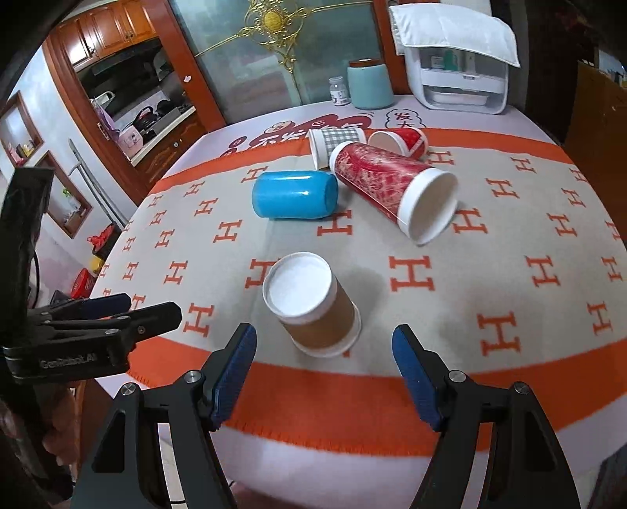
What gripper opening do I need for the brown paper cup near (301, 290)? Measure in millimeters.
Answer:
About 55 mm.
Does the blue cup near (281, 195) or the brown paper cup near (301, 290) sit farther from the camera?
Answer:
Probably the blue cup.
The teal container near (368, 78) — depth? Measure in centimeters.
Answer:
46.5 cm, roughly.
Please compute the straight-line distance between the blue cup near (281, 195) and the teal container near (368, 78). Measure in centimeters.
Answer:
roughly 45.1 cm
